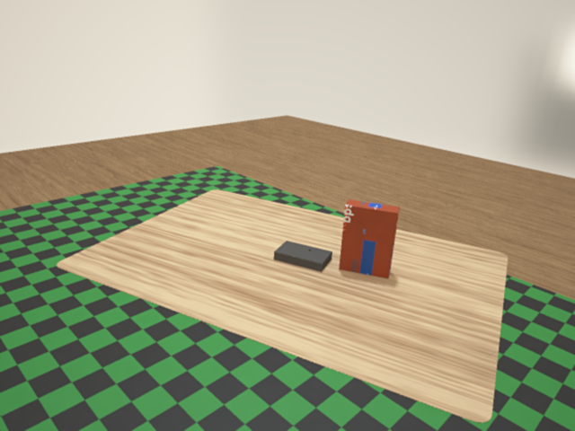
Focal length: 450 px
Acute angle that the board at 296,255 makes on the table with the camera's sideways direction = 25 degrees
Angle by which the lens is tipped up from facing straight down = 68 degrees
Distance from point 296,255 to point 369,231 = 120 mm
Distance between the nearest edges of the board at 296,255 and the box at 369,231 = 18 mm
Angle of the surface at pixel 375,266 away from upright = 0 degrees
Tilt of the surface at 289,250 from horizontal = 1 degree
